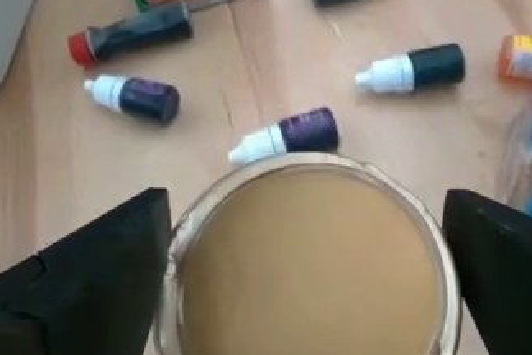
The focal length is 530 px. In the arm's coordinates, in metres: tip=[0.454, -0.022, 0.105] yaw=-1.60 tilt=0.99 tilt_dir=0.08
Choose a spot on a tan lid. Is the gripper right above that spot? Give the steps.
Tan lid: pixel (306, 293)
Where the gripper would land: (311, 217)
Offset right in the image ~ -0.002 m
Offset up in the image ~ -0.017 m
Image right, in the arm's axes = (cos(yaw), sin(yaw)) = (cos(-1.60), sin(-1.60)) = (-0.029, -1.000)
Image up, in the arm's axes = (-sin(yaw), cos(yaw)) = (1.000, -0.029)
Move = offset right * image right + offset up * image up = -0.002 * (-0.029, -1.000) + (-0.017) * (1.000, -0.029) = (-0.017, 0.002) m
New position = tip + move = (0.454, -0.022) + (-0.017, 0.002) = (0.437, -0.020) m
Distance to move = sqrt((-0.017)**2 + 0.002**2) = 0.017 m
Lined up (within 0.02 m)? 0.017 < 0.02, so yes
